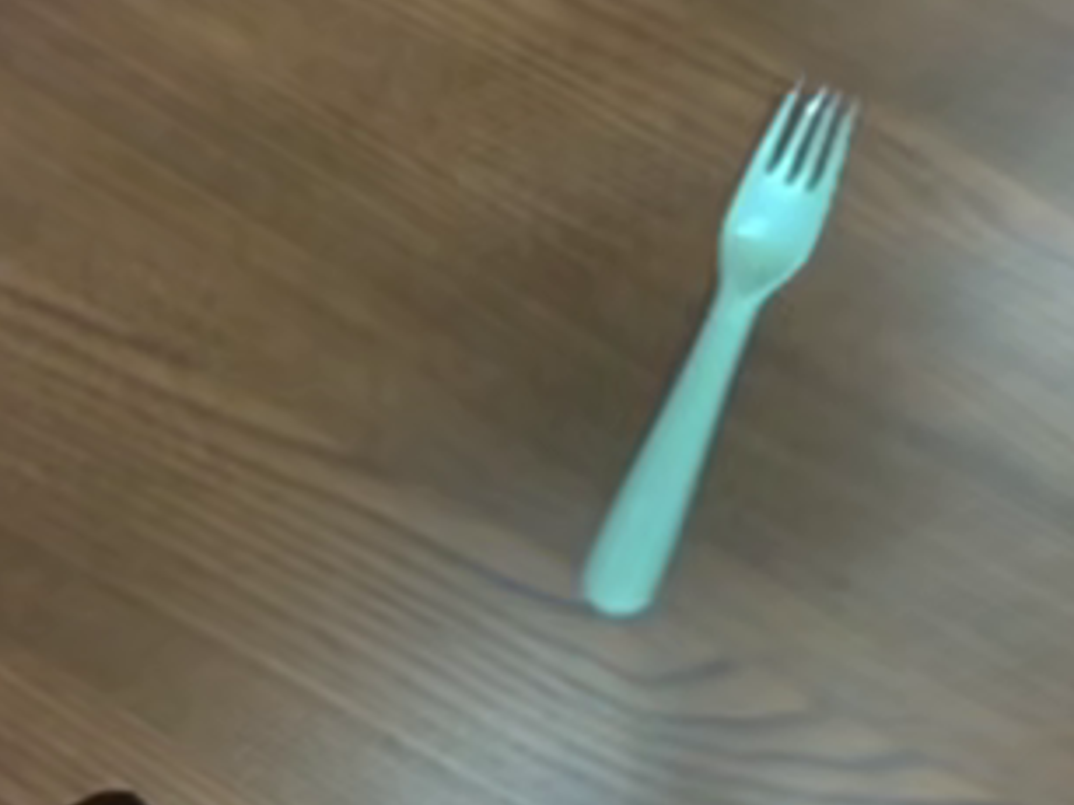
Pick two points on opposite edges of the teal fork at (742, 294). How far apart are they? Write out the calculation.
True size ≈ 16.2 cm
Edges: (606, 613), (829, 92)
Apparent size = √((829 − 606)² + (613 − 92)²) = 567 px
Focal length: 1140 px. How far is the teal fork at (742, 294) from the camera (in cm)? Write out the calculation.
Distance from the camera = focal length × true size / apparent size = 1140 × 16.2 / 567 = 32.6 cm
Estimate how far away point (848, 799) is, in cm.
35.1
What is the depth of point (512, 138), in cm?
32.5
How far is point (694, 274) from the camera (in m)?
0.326
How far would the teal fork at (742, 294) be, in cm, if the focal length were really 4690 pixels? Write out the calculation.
Distance from the camera = focal length × true size / apparent size = 4690 × 16.2 / 567 = 134.0 cm
